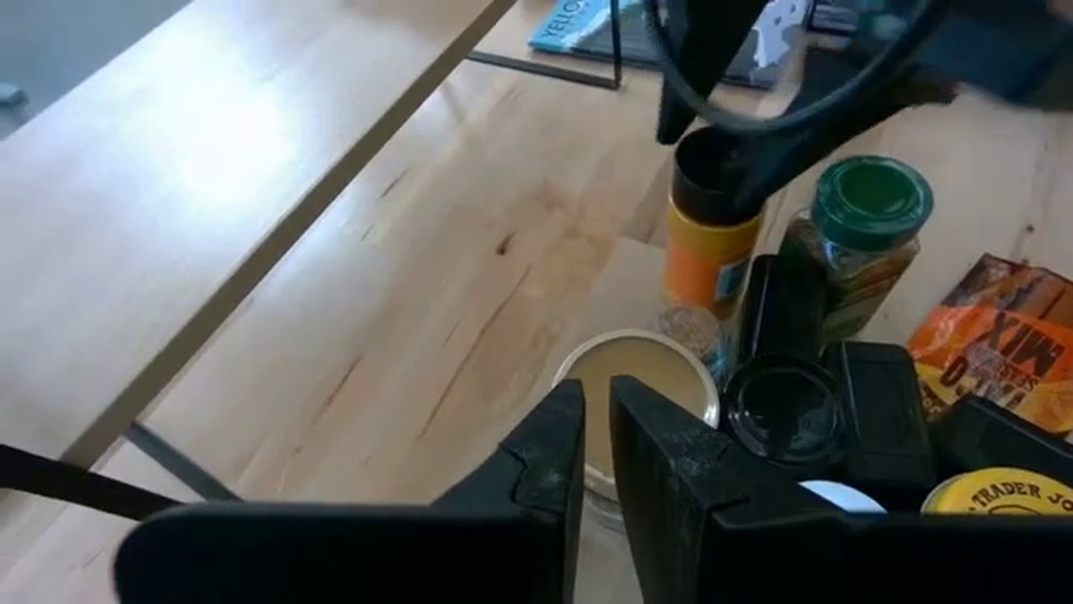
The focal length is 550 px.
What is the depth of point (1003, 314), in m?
0.282
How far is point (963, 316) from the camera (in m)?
0.289
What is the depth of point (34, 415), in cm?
18.1
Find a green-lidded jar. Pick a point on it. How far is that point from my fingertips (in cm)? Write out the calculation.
Where the fingertips would meet: at (590, 401), depth ≈ 11.0 cm
Green-lidded jar: at (859, 227), depth ≈ 22.1 cm
Forward = object depth − fingertip depth = 22.1 − 11.0 = 11.1 cm
Right of the fingertips ≈ 12.1 cm
Down from the fingertips ≈ -5.1 cm
Total distance = √(forward² + right² + down²) = √(11.1² + 12.1² + (-5.1)²) = 17.2 cm
